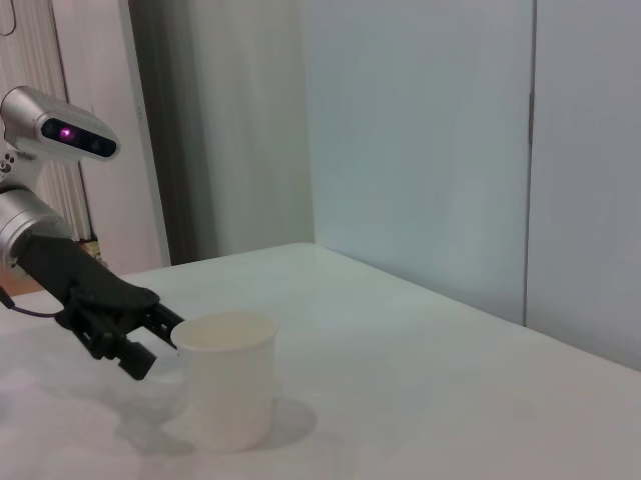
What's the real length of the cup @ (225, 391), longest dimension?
Approximately 4 inches.
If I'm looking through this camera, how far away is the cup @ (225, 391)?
Approximately 16 inches.
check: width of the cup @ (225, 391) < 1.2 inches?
No.
